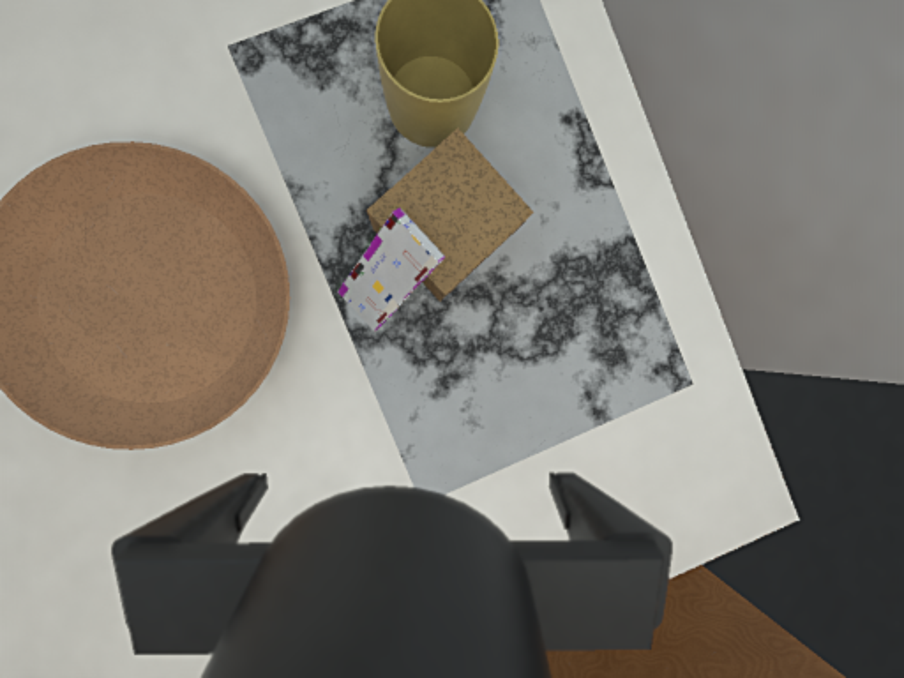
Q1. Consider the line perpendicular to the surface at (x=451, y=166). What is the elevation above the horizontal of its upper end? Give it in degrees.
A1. 90°

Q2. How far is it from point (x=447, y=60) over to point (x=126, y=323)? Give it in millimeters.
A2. 318 mm

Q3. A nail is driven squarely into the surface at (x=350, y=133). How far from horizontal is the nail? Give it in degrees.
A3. 90°

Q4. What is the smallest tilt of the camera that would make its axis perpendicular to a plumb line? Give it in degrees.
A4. 85°

